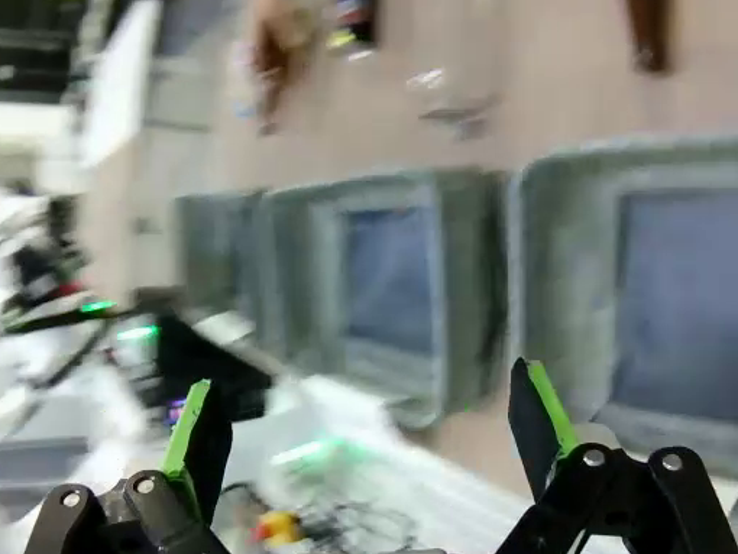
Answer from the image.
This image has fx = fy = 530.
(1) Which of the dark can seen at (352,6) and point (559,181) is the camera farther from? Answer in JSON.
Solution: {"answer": "dark can seen at (352,6)"}
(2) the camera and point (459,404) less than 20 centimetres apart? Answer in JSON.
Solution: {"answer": false}
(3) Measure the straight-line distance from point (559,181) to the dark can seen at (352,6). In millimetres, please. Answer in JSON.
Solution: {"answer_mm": 405}
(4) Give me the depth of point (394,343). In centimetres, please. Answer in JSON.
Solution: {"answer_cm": 59.3}
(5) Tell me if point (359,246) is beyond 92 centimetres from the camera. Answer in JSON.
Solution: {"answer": false}
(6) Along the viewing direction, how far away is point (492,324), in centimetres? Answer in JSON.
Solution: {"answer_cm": 47.5}
